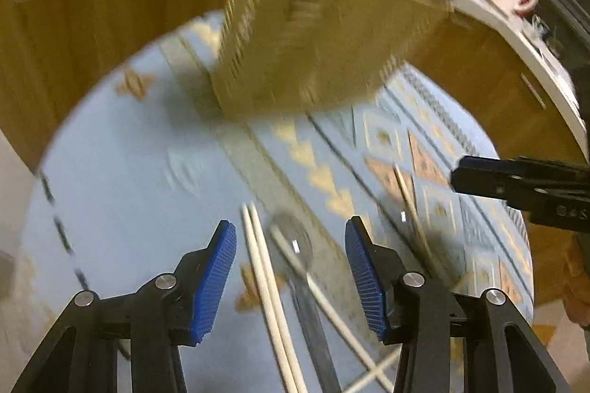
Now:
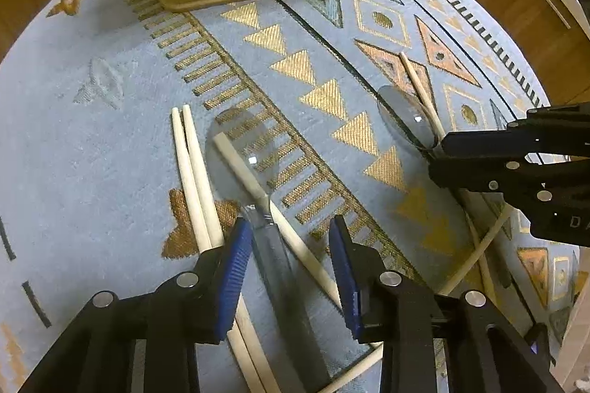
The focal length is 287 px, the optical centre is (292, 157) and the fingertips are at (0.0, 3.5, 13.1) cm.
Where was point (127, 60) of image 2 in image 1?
[199, 157]
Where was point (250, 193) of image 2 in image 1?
[294, 270]
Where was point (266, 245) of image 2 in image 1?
[305, 305]
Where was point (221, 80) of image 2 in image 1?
[273, 186]
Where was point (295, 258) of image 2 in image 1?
[323, 312]
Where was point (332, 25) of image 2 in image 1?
[348, 145]
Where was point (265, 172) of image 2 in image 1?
[304, 256]
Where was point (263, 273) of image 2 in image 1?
[302, 323]
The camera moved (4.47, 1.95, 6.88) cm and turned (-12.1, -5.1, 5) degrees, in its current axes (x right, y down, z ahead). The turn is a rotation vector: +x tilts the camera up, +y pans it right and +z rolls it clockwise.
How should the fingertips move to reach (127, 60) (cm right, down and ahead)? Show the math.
Match in image 1: (199, 157)
Lens distortion: too large to triangulate
Estimated depth: about 14.3 cm
Right of the camera: about -9.8 cm
Down from the camera: about -5.7 cm
From the fingertips = (right, down, depth) - fingertips = (-9.8, -5.7, 14.3) - (0.0, 3.5, 13.1) = (-9.8, -9.2, 1.2) cm
If I closed now, would that point be between the fingertips? no
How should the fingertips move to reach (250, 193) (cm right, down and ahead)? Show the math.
Match in image 1: (294, 270)
Lens distortion: small
Without the rotation = (294, 270) rotated by (12.1, 5.1, -5) degrees = (326, 203)
Shift in x = 326 - 250 = 76 px
Pixels from centre = 326 - 292 = 34 px
Depth = (focal length * move right - pixels from centre * move ahead) / shift = (287 * 4.47 - 34 * 6.88) / 76 = (1282.89 - 233.92) / 76 = 1048.97 / 76 = 13.8 cm
Right of the camera = (x - centre x) * depth / focal length = (250 - 292) * 13.8 / 287 = -2.0 cm
Down from the camera = (y - centre y) * depth / focal length = (193 - 157) * 13.8 / 287 = 1.7 cm
From the fingertips = (right, down, depth) - fingertips = (-2.0, 1.7, 13.8) - (0.0, 3.5, 13.1) = (-2.0, -1.8, 0.7) cm
If I closed now, would that point be between the fingertips? maybe
